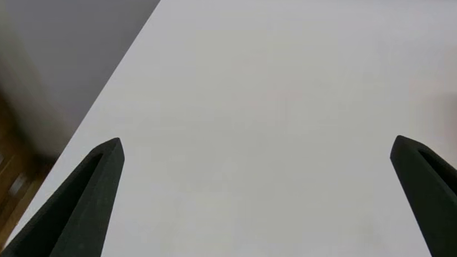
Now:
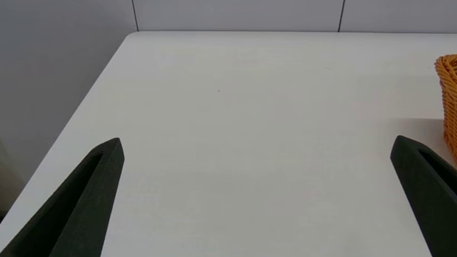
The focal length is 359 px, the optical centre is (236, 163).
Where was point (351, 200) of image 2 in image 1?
[391, 178]
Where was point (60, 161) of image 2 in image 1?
[101, 115]
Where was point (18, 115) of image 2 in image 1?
[60, 62]
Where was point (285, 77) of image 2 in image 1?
[332, 41]
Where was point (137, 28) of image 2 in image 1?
out of view
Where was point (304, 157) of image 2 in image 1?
[345, 129]
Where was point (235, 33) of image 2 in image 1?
out of view
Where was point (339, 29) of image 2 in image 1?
out of view
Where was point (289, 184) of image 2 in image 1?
[327, 156]
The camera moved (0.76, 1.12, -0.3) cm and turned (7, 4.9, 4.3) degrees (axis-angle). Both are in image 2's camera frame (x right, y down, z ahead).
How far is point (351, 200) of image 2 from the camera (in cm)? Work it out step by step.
Match in image 1: (391, 178)
Lens distortion: small
Without the rotation = (391, 178) rotated by (-7, -4.9, -4.3) degrees = (359, 211)
Parallax in y = 211 - 200 = 11 px
Pixels from centre = 211 - 163 = 48 px
Depth = (focal length × move down - pixels from centre × move ahead) / parallax = (359 × 1.12 - 48 × (-0.3)) / 11 = (402.08 - (-14.4)) / 11 = 416.48 / 11 = 37.9 cm
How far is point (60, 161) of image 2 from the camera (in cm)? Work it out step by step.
Match in image 1: (101, 115)
Lens distortion: small
Without the rotation = (101, 115) rotated by (-7, -4.9, -4.3) degrees = (64, 170)
Parallax in y = 170 - 161 = 9 px, too small to triangulate
Depth ≈ 41.7 cm
